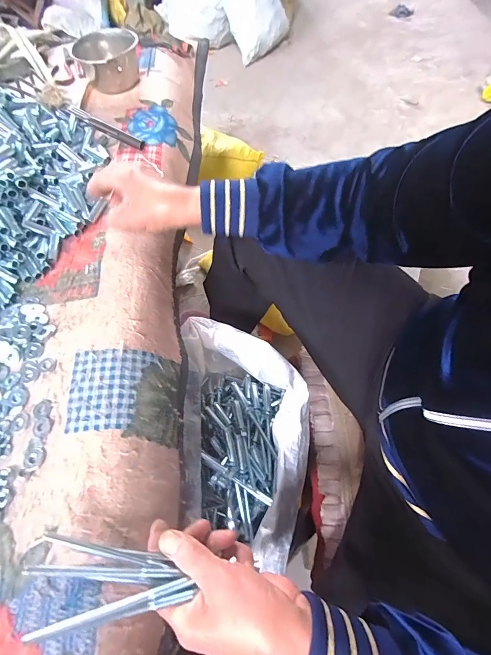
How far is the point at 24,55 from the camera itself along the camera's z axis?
2.154 feet

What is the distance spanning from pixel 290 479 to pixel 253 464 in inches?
4.72

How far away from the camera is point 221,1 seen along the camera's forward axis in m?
1.690

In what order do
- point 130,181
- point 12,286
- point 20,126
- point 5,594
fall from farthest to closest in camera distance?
point 20,126, point 12,286, point 130,181, point 5,594

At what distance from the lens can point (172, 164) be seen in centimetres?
55.6

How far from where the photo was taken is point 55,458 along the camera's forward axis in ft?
1.028

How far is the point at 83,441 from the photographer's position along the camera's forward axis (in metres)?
0.316

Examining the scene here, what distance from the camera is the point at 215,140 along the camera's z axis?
3.985 feet

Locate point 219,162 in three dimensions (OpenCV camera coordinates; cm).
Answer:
(-8.9, -57.2, 116.8)

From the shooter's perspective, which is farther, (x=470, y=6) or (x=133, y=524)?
(x=470, y=6)

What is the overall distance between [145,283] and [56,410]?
16.9cm

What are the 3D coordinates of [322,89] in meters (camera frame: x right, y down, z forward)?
(0.369, -1.134, 1.612)

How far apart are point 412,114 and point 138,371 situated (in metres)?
1.767

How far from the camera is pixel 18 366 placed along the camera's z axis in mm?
364

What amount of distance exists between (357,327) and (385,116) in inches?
58.83

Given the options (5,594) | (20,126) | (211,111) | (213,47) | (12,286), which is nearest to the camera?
(5,594)

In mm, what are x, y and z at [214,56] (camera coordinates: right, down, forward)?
(-165, -1438, 1786)

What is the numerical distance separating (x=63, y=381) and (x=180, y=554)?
20.0 centimetres

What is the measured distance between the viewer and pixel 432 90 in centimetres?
155.6

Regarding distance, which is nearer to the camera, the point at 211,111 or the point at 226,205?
the point at 226,205

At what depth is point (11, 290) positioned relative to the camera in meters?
0.419

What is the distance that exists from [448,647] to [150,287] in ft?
1.352

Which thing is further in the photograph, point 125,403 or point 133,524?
point 125,403
